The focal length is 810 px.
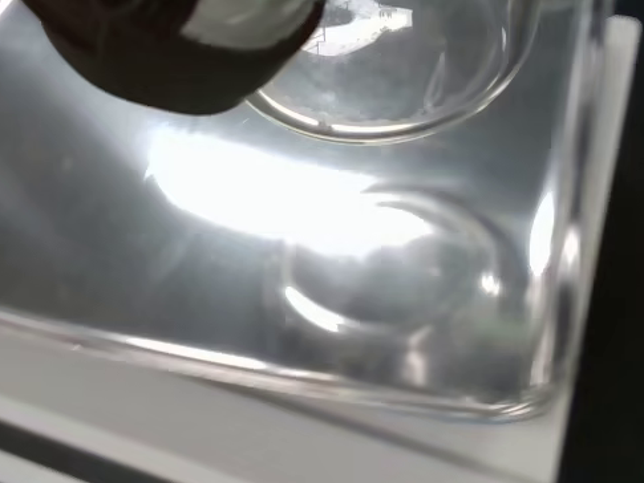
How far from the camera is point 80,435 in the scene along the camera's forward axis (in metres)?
0.217

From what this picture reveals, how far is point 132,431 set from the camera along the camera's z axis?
0.712ft

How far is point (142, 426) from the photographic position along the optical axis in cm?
21.8

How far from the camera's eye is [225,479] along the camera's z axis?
0.683ft

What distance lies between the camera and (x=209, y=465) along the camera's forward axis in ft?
0.692

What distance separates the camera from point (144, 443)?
0.215 metres

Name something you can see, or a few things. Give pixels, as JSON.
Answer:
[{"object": "pan", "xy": [72, 227]}]

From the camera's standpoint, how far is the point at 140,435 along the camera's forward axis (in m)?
0.217

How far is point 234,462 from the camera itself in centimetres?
21.1
